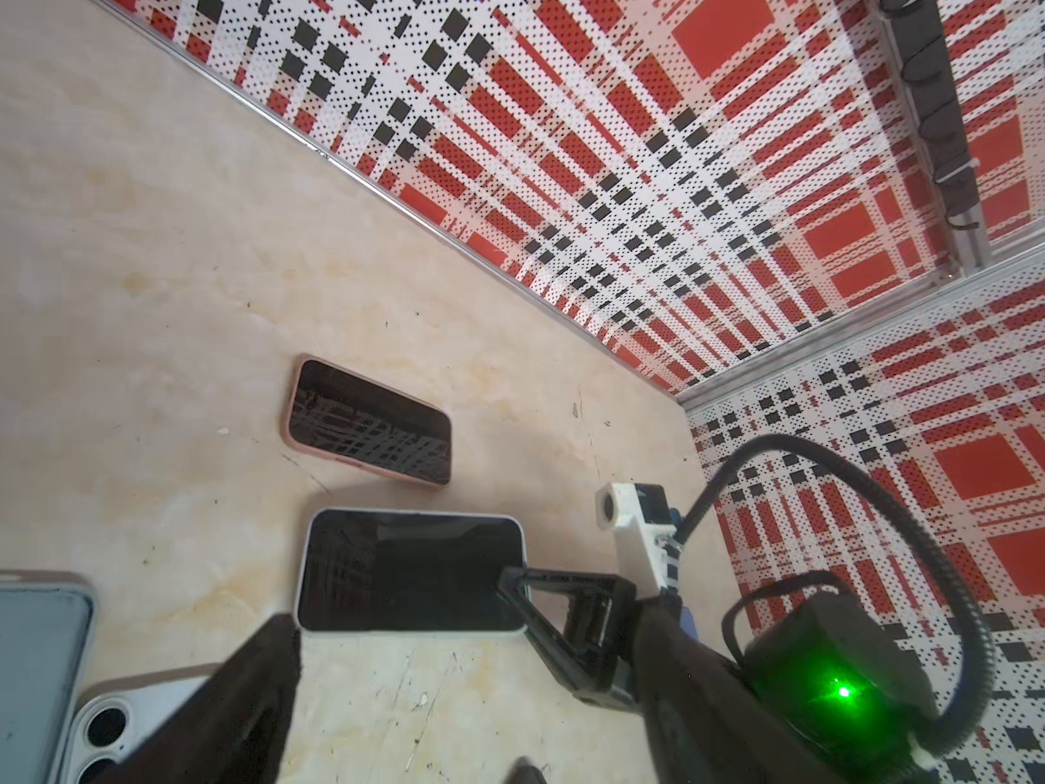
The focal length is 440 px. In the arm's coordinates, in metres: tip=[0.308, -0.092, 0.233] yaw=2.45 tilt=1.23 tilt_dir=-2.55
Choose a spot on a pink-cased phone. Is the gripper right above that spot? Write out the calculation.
Pink-cased phone: at (396, 475)
Where the gripper would land: (200, 715)
Offset right in the image ≈ 0.095 m
Offset up in the image ≈ 0.154 m
Image right, in the arm's axes = (cos(yaw), sin(yaw)) = (cos(2.45), sin(2.45)) = (-0.770, 0.638)
Image up, in the arm's axes = (-sin(yaw), cos(yaw)) = (-0.638, -0.770)
Move = offset right × image right + offset up × image up = 0.095 × (-0.770, 0.638) + 0.154 × (-0.638, -0.770) = (-0.171, -0.058) m
Goal = tip + move = (0.308, -0.092) + (-0.171, -0.058) = (0.137, -0.150) m
Length of the move = √((-0.171)² + (-0.058)²) = 0.181 m
Lined up (within 0.02 m)? 0.181 ≥ 0.02, so no
